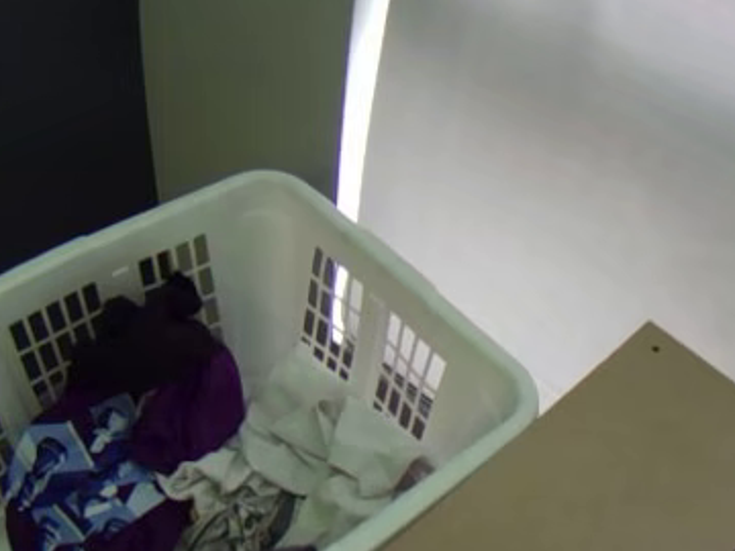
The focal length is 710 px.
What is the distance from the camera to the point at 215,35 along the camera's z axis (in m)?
0.988

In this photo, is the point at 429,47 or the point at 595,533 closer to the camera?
the point at 595,533

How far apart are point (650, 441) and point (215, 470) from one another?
1.254ft

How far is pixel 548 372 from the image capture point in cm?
78.8

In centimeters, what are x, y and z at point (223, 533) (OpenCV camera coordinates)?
(-13.8, 22.6, 60.1)

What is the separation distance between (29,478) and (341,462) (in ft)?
1.006

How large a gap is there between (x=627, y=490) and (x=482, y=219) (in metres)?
0.378

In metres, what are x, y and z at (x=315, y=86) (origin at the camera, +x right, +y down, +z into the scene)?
(-0.071, -0.236, 0.864)

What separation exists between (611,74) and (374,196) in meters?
0.386

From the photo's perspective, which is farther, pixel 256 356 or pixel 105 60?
pixel 105 60

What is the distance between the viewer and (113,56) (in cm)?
114.2

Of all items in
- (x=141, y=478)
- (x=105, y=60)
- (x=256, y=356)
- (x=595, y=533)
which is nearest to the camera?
(x=595, y=533)

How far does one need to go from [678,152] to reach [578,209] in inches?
5.12

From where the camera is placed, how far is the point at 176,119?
1.188 m

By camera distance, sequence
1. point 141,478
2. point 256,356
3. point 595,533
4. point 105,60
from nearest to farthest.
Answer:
point 595,533 → point 141,478 → point 256,356 → point 105,60

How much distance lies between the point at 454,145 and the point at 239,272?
26.8 cm

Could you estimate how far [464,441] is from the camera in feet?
1.969

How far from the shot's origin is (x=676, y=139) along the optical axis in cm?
54.7

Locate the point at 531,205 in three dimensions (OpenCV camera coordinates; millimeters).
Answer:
(165, -74, 705)

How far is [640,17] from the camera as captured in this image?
52.5cm

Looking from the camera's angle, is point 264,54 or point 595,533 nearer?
point 595,533

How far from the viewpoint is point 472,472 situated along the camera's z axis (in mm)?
471

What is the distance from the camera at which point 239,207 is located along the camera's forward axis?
736 mm
